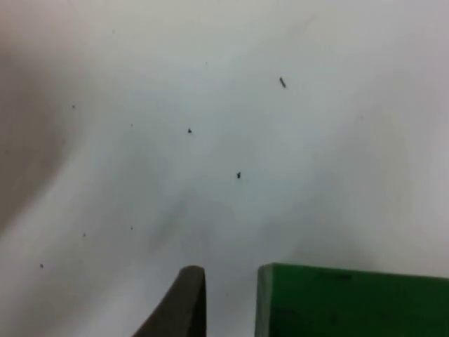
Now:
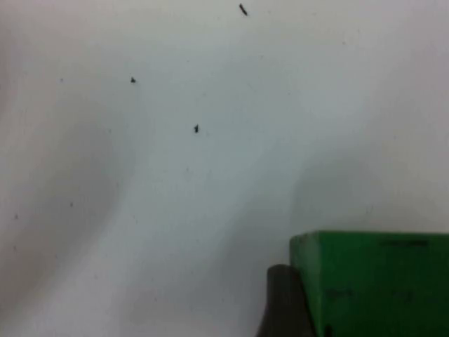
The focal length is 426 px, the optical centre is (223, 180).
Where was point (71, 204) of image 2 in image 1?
[127, 227]
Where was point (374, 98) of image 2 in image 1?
[381, 161]
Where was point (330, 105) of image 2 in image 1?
[345, 163]
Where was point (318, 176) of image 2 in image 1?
[333, 220]
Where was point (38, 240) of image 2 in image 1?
[97, 255]
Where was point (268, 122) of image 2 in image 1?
[294, 172]
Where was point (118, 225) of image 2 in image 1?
[165, 248]
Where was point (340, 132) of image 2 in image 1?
[352, 186]
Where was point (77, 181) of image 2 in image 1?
[133, 208]
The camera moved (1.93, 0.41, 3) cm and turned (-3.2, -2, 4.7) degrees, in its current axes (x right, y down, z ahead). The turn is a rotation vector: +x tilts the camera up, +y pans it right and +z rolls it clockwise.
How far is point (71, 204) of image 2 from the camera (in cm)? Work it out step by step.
Same point in image 1: (127, 227)
Lens distortion: small
With the camera's turn undone = (127, 227) rotated by (3.2, 2, -4.7) degrees = (146, 210)
Parallax in x = 146 - 71 = 75 px
Pixels from centre = 146 - 223 = -77 px
Depth = (focal length · move right - pixels from centre · move ahead) / parallax = (426 · 1.93 - (-77) · 3) / 75 = (822.18 - (-231)) / 75 = 1053.18 / 75 = 14.0 cm
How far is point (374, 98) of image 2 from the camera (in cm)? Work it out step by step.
Same point in image 1: (381, 161)
Lens distortion: small
With the camera's turn undone = (381, 161) rotated by (3.2, 2, -4.7) degrees = (396, 123)
Parallax in y = 123 - 98 = 25 px
Pixels from centre = 123 - 180 = -57 px
Depth = (focal length · move down - pixels from centre · move ahead) / parallax = (426 · 0.41 - (-57) · 3) / 25 = (174.66 - (-171)) / 25 = 345.66 / 25 = 13.8 cm
